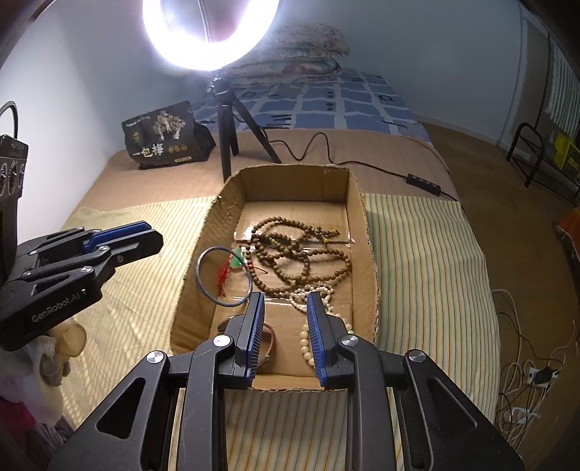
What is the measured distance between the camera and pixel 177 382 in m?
0.061

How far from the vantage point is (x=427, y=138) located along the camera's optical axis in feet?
1.537

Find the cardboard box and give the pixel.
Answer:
(362, 225)

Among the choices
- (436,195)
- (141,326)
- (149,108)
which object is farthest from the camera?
(149,108)

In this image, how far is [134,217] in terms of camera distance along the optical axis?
1.207 feet

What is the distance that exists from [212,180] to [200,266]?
237mm

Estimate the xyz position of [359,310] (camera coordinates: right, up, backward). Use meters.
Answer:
(0.073, -0.068, -0.203)

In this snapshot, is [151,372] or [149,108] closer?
[151,372]

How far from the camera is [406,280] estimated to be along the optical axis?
9.32 inches

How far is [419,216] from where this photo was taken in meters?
0.291

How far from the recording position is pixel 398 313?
215 millimetres

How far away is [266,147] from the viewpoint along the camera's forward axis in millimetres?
398

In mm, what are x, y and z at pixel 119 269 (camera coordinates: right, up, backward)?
(-278, -47, -297)

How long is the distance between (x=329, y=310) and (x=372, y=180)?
9.65 inches

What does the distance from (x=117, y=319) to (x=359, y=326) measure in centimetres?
32.0

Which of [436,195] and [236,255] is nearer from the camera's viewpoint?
[236,255]

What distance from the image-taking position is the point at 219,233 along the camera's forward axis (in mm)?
269

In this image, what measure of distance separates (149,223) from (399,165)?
19.10 inches
